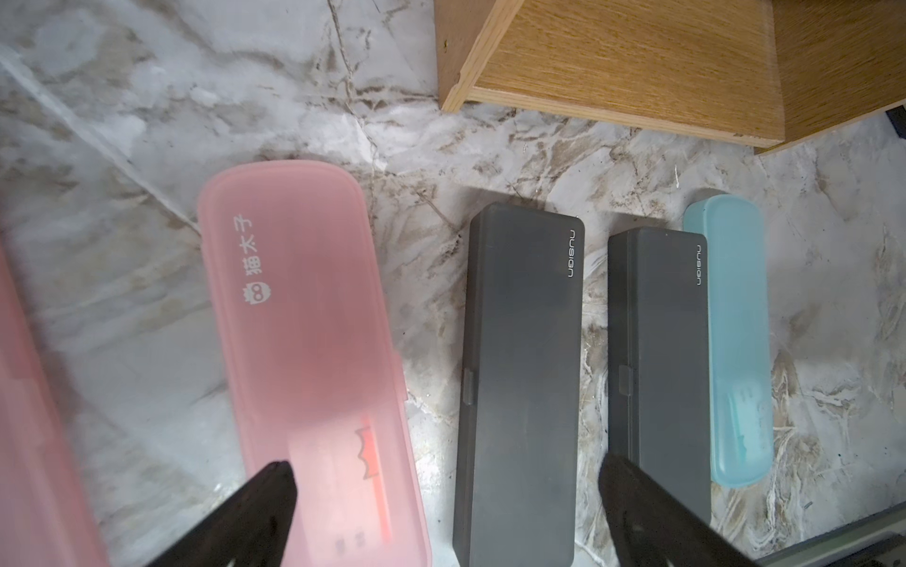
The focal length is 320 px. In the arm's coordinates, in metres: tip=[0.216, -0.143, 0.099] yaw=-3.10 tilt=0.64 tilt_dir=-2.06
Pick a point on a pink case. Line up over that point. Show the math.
Pink case: at (288, 246)
Where the gripper would land: (398, 409)
Error right in the picture ≈ -0.053 m
Error up in the picture ≈ 0.075 m
Picture right, in the arm's axes = (cos(yaw), sin(yaw)) = (cos(-3.10), sin(-3.10)) = (-0.999, -0.042)
Picture up, in the arm's axes = (-sin(yaw), cos(yaw)) = (0.042, -0.999)
Move = error right × picture right + error up × picture up = -0.053 × (-0.999, -0.042) + 0.075 × (0.042, -0.999) = (0.056, -0.073) m
Goal = tip + move = (0.216, -0.143) + (0.056, -0.073) = (0.272, -0.216) m
Distance to move = √(0.056² + (-0.073)²) = 0.092 m
Already lined up (within 0.02 m)? 0.092 ≥ 0.02, so no
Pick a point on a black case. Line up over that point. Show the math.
Black case: at (514, 504)
Where the gripper would land: (398, 409)
Error right in the picture ≈ 0.063 m
Error up in the picture ≈ -0.052 m
Picture right, in the arm's axes = (cos(yaw), sin(yaw)) = (cos(-3.10), sin(-3.10)) = (-0.999, -0.042)
Picture up, in the arm's axes = (-sin(yaw), cos(yaw)) = (0.042, -0.999)
Move = error right × picture right + error up × picture up = 0.063 × (-0.999, -0.042) + (-0.052) × (0.042, -0.999) = (-0.065, 0.049) m
Goal = tip + move = (0.216, -0.143) + (-0.065, 0.049) = (0.151, -0.094) m
Distance to move = √((-0.065)² + 0.049²) = 0.081 m
Already lined up (within 0.02 m)? 0.081 ≥ 0.02, so no
